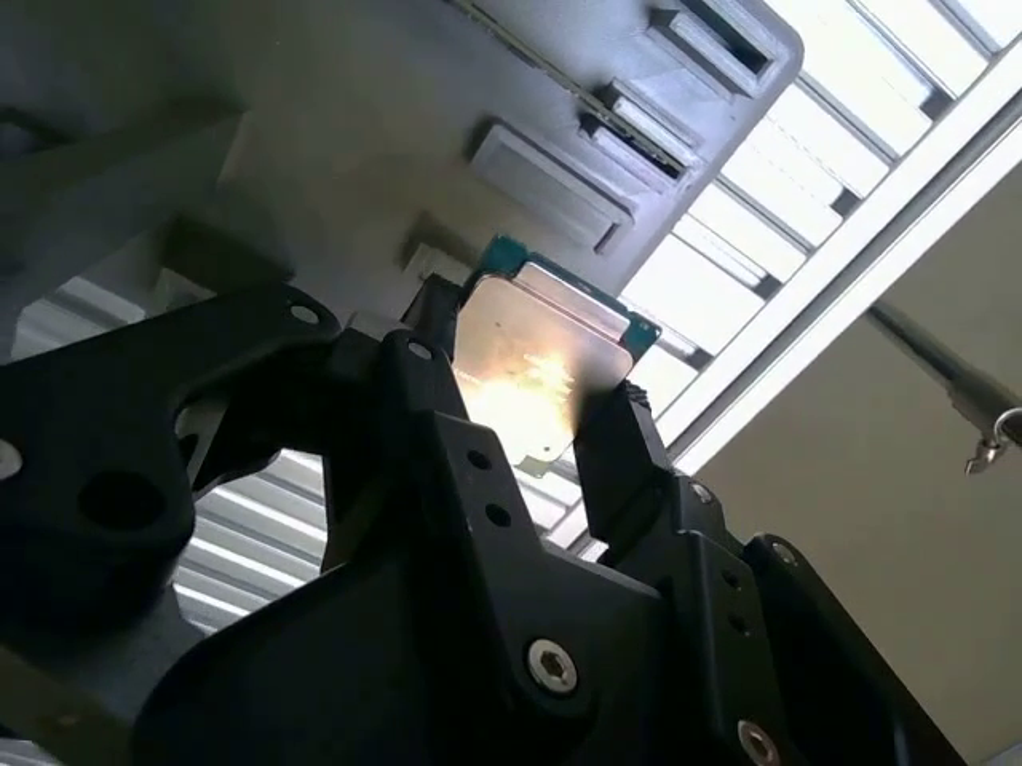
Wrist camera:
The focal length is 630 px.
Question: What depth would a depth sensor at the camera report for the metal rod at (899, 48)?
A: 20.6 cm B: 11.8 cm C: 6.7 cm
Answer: A: 20.6 cm

